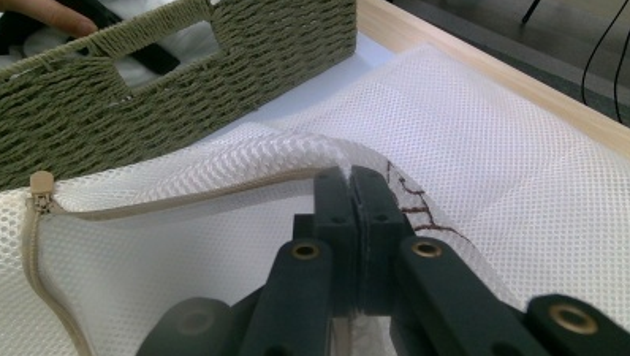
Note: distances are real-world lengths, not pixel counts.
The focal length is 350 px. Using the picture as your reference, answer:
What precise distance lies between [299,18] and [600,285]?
308 mm

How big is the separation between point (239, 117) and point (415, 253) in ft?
0.98

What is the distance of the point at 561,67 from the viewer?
4.349ft

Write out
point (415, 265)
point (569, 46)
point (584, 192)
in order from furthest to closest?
point (569, 46) → point (584, 192) → point (415, 265)

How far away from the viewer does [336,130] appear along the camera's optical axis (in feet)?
1.04

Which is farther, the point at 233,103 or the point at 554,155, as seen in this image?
the point at 233,103

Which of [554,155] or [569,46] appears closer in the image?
[554,155]

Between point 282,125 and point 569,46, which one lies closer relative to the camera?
point 282,125

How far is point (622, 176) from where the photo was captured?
0.26 metres

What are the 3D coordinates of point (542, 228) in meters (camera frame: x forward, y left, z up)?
(0.245, -0.163, -0.036)

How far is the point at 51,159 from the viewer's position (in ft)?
0.85

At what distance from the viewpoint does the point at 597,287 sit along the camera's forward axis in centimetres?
21.8

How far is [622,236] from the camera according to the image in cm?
23.4

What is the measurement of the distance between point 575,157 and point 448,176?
0.342 feet

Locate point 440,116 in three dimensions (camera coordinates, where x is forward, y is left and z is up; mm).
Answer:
(309, -114, 56)

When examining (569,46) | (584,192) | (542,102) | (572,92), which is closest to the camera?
(584,192)

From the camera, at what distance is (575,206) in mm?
251

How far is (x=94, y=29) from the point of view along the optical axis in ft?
0.93

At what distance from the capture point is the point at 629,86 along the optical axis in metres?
1.22

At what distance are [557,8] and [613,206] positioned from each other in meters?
1.77

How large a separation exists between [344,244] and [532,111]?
0.31 meters

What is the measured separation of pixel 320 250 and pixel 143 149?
0.27 meters

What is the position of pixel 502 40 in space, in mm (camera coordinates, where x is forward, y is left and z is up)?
(1459, -806, 592)
